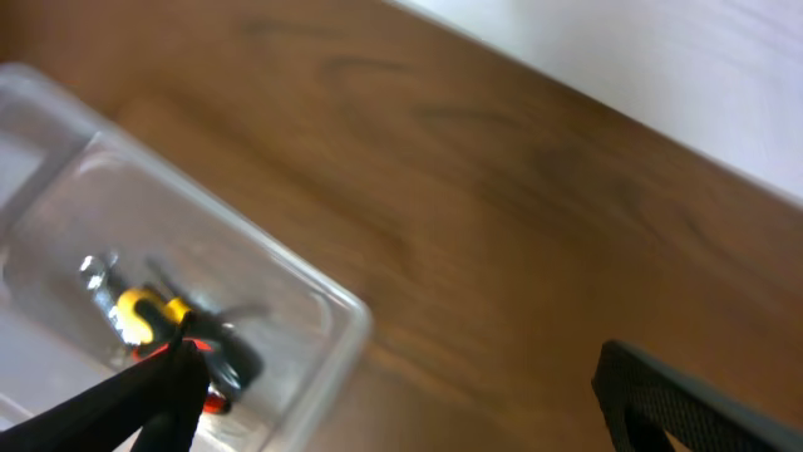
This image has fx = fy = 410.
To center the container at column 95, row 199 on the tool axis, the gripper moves 281 millimeters to the left and 62 millimeters down.
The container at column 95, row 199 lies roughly 398 millimeters from the fingertips.
